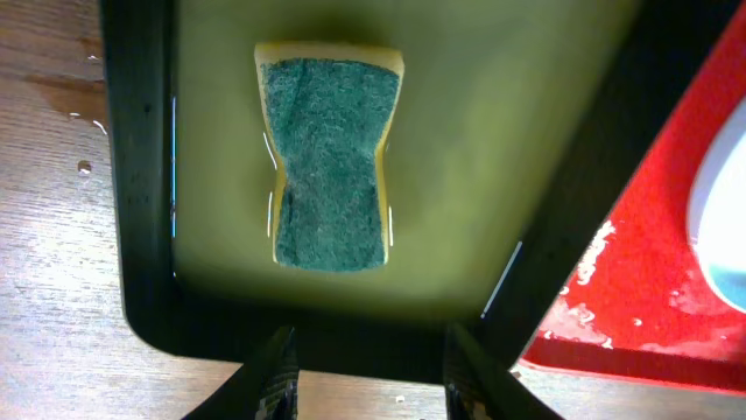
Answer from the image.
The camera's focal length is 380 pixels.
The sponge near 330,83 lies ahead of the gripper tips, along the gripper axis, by 7 centimetres.
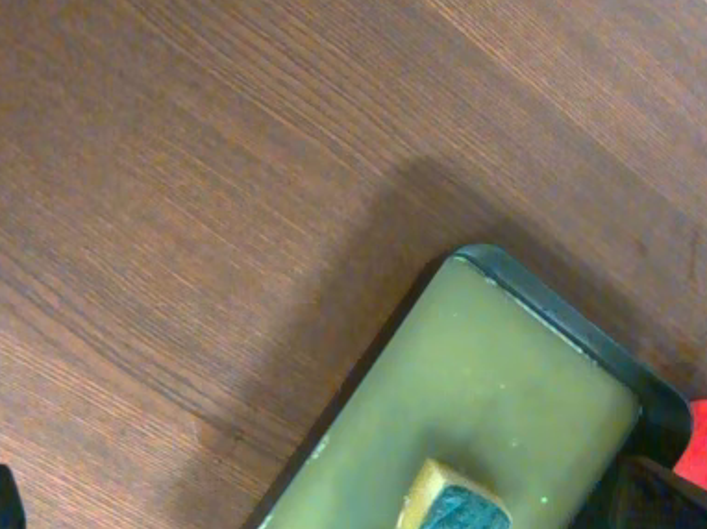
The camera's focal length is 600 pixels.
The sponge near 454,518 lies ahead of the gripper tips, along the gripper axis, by 17 centimetres.
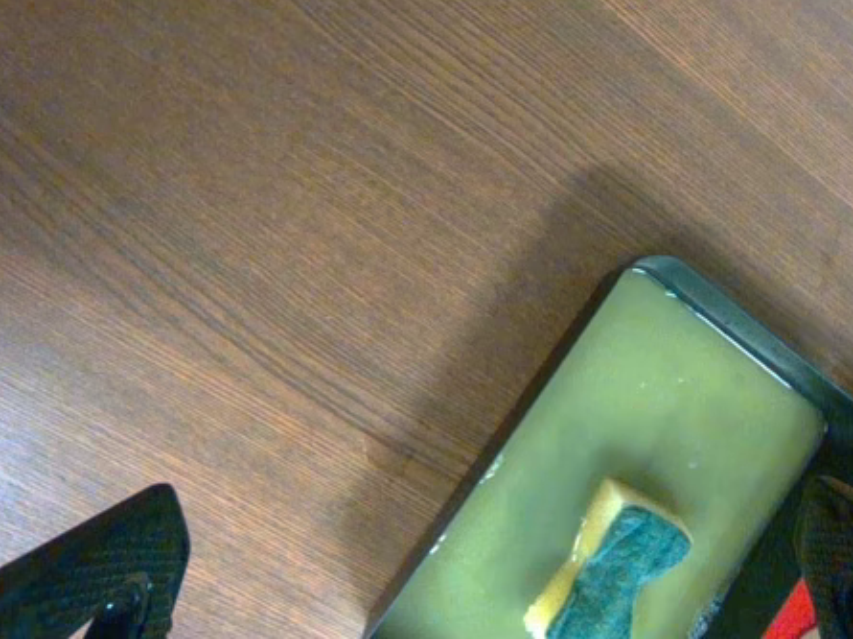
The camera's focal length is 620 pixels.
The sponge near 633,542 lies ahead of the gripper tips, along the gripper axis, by 17 centimetres.
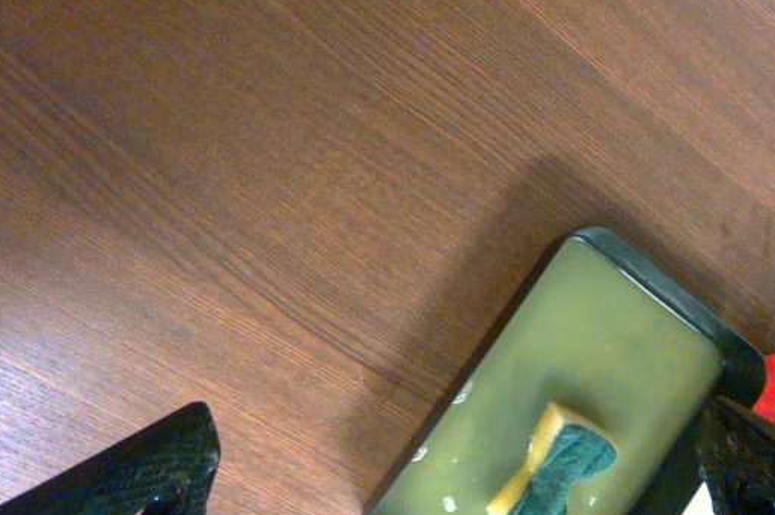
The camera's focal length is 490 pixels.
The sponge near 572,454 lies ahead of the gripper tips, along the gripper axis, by 17 centimetres.
